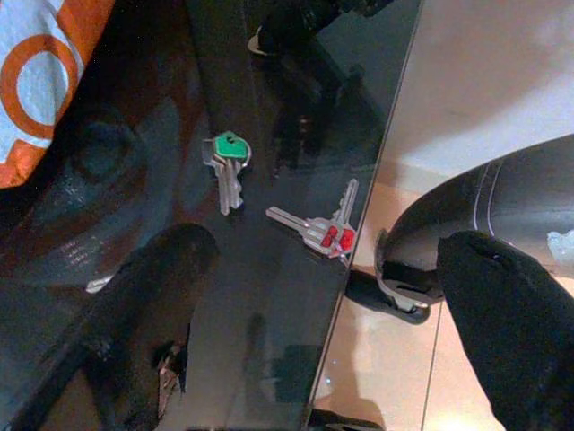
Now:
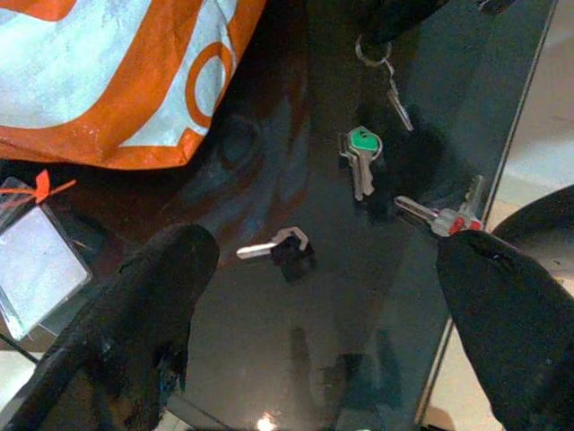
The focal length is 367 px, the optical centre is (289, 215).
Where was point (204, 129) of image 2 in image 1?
[45, 141]
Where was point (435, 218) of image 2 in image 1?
[307, 229]
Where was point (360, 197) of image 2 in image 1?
[226, 212]
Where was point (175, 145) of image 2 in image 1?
[3, 161]
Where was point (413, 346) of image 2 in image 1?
[287, 371]
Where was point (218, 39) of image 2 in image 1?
[44, 32]
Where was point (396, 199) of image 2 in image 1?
[268, 211]
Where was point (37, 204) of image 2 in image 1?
out of view
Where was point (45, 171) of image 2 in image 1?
out of view
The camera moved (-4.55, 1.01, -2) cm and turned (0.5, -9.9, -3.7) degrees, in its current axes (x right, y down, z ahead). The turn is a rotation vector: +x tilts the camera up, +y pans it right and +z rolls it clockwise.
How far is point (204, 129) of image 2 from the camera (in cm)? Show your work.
Same point in image 1: (45, 141)
Lens distortion: small
Without the rotation = (45, 141) rotated by (-0.5, 9.9, 3.7) degrees = (133, 139)
Parallax in x = 133 - 204 = -71 px
Pixels from centre = 133 - 289 = -156 px
Depth = (focal length * move right - pixels from centre * move ahead) / parallax = (367 * (-4.55) - (-156) * (-2)) / (-71) = (-1669.85 - 312) / (-71) = -1981.85 / (-71) = 27.9 cm
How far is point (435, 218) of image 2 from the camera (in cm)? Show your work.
Same point in image 1: (307, 229)
Lens distortion: small
Without the rotation = (307, 229) rotated by (-0.5, 9.9, 3.7) degrees = (371, 236)
Parallax in x = 371 - 435 = -64 px
Pixels from centre = 371 - 289 = 82 px
Depth = (focal length * move right - pixels from centre * move ahead) / parallax = (367 * (-4.55) - 82 * (-2)) / (-64) = (-1669.85 - (-164)) / (-64) = -1505.85 / (-64) = 23.5 cm
